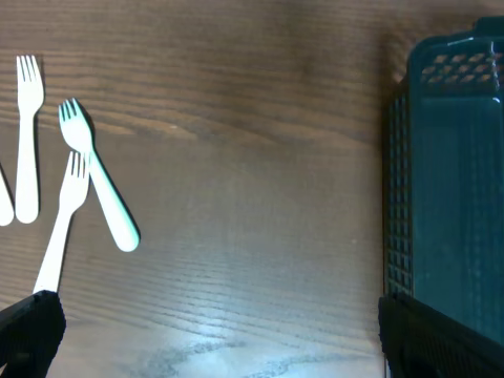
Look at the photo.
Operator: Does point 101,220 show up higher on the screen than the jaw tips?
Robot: yes
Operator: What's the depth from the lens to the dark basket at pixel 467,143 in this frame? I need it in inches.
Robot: 11.6
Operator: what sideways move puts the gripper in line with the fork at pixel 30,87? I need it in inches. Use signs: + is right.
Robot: -7.4
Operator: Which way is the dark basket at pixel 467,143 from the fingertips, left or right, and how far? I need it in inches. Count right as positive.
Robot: 8.6
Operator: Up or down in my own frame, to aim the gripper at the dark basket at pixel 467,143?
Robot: down
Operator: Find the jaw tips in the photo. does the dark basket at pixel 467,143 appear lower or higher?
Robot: higher
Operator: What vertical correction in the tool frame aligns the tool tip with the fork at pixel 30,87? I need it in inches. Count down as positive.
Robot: -0.6
